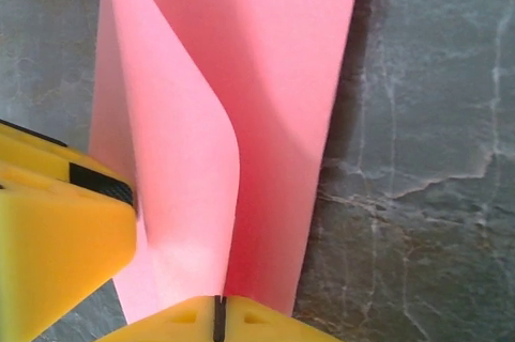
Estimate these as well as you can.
(1) In the wrist camera image, does the gripper need to move up or down to point straight at the paper near x=294, y=67?
Solution: up
(2) Does reaching the paper near x=294, y=67 mean moving the hand left or right?
Solution: right
(3) In the direction the gripper is pointing, how far off is the paper near x=294, y=67 (inches)?
Solution: 0.7
